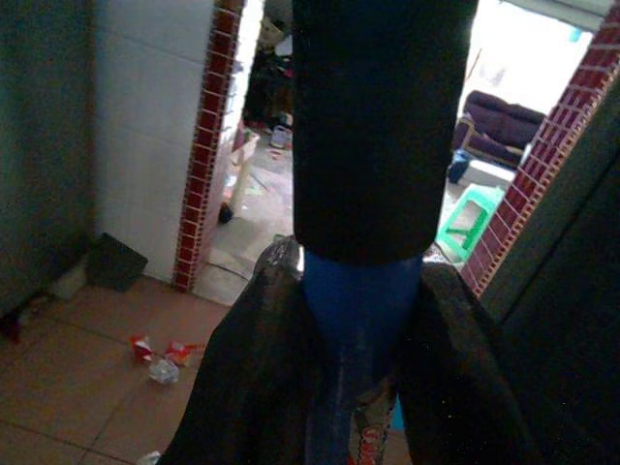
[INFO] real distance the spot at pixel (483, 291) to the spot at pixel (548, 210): 29.5 centimeters.
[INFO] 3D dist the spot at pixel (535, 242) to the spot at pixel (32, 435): 129.1 centimeters.
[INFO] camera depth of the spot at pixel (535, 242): 107.8 centimeters.
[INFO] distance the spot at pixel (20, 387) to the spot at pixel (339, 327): 112.9 centimeters.
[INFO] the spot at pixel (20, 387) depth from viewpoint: 91.2 centimeters.
